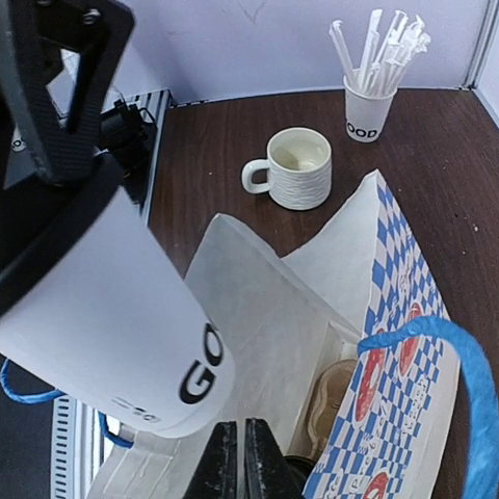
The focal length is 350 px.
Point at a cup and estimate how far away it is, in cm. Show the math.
Position in the image: (297, 155)
Edges: (276, 203), (308, 129)
Size in the image = √((308 − 276)² + (203 − 129)²) = 81 px
Actual size ≈ 12.1 cm
Depth = focal length × actual size ÷ size in the image = 350 × 12.1 ÷ 81 = 52.3 cm
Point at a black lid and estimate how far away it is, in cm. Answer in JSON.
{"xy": [14, 239], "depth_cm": 8.1}
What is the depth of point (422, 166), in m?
0.54
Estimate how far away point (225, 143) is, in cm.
62.1
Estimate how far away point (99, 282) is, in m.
0.10
